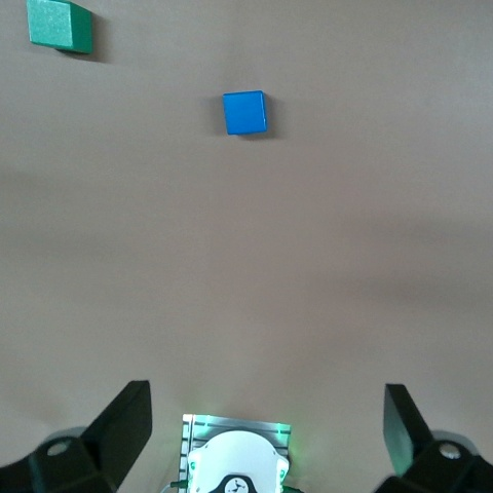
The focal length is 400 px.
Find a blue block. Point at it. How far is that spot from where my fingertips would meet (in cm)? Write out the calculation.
Where the fingertips would meet: at (272, 392), depth ≈ 16.4 cm
Blue block: at (244, 108), depth ≈ 49.4 cm
Forward = object depth - fingertip depth = 49.4 - 16.4 = 33.0 cm
Right of the fingertips ≈ -5.6 cm
Down from the fingertips ≈ -23.4 cm
Straight-line distance = √(forward² + right² + down²) = √(33.0² + (-5.6)² + (-23.4)²) = 40.8 cm
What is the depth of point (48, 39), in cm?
45.5
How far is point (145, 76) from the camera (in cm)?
51.8
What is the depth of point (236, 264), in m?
0.612
